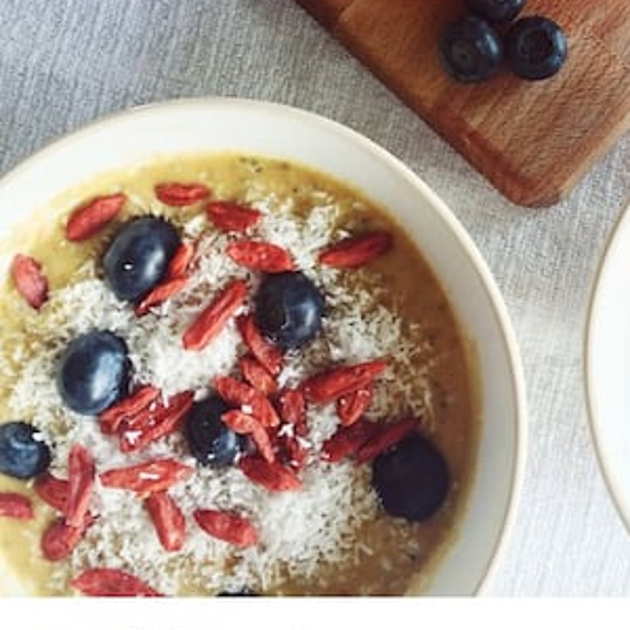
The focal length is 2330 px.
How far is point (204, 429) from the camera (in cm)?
47.4
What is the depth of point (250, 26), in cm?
51.1
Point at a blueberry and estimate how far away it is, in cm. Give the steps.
Position in the image: (139, 257)
Edges: (116, 295), (164, 219)
Size in the image = √((164 - 116)² + (295 - 219)²) = 90 px
Physical size ≈ 1.8 cm
Depth = focal length · physical size / size in the image = 2330 · 1.8 / 90 = 46.6 cm
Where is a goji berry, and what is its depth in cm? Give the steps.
Position in the image: (148, 475)
Edges: (99, 479), (192, 471)
Size in the image = √((192 - 99)² + (479 - 471)²) = 93 px
Physical size ≈ 1.9 cm
Depth = focal length · physical size / size in the image = 2330 · 1.9 / 93 = 47.6 cm
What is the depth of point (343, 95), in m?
0.508
